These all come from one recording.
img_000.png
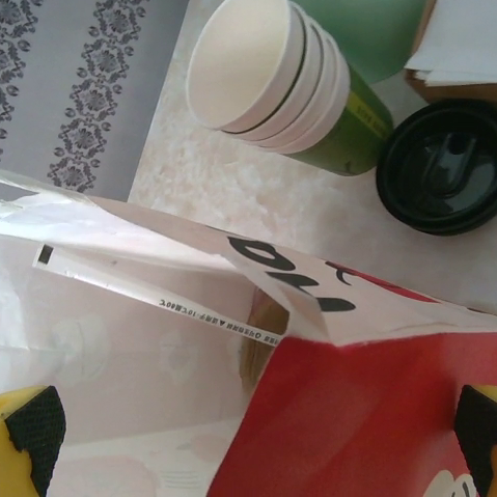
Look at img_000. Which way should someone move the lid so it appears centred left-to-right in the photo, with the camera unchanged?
left
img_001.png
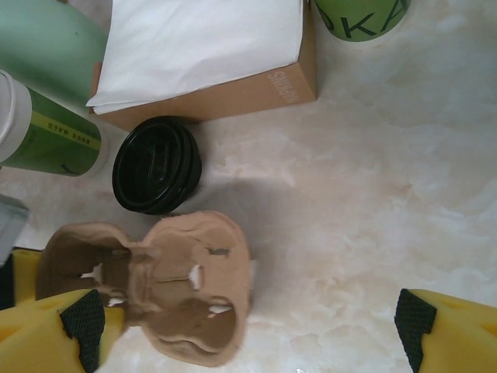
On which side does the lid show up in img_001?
left
